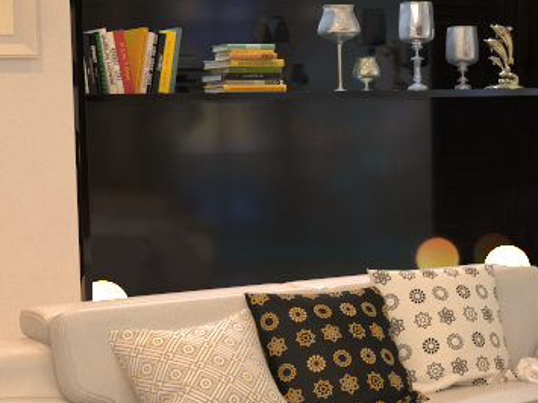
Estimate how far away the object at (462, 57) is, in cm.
638.7
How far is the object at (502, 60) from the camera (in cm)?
619.5
